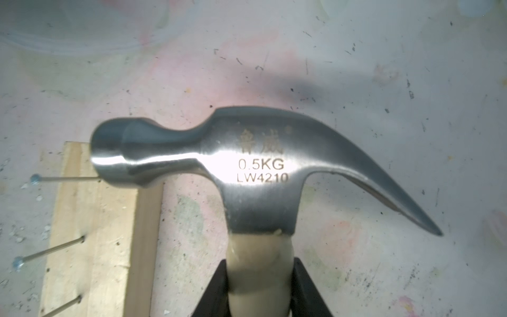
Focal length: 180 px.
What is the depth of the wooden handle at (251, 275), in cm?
7.6
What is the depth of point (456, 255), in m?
0.19
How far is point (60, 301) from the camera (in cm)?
16.2
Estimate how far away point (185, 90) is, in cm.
21.7
